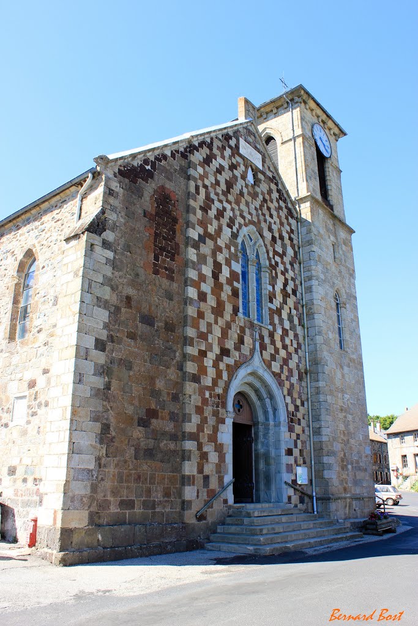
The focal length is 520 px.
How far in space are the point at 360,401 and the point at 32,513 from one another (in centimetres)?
1263

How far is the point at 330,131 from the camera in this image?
2317 cm

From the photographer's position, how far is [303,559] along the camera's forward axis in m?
9.95

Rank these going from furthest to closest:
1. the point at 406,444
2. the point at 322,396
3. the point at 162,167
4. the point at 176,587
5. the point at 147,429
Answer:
the point at 406,444 > the point at 322,396 > the point at 162,167 > the point at 147,429 > the point at 176,587

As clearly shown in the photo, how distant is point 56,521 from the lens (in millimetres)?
8766

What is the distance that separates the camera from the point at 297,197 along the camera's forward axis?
19391 mm

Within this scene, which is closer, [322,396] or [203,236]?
[203,236]

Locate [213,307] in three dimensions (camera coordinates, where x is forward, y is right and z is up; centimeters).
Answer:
(1326, 11, 13)

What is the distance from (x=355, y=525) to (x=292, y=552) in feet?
20.3

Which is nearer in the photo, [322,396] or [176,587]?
[176,587]

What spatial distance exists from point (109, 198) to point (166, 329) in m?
3.14

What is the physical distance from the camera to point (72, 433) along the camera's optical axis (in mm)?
9188

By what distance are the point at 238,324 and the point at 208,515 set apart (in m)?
4.98

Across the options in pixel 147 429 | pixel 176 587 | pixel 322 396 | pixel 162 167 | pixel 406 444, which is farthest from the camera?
pixel 406 444

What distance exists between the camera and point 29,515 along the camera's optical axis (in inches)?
390

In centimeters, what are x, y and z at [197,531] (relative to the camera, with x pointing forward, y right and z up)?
(1120, -25, -474)

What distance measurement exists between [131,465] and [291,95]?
54.8 feet

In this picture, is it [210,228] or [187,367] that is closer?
[187,367]

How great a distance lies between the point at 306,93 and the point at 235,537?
56.3ft

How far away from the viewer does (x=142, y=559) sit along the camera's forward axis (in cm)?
948

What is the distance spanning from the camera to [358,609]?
5824mm

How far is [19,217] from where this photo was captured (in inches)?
522

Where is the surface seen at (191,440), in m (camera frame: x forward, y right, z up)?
(11.55, -0.38, -2.85)
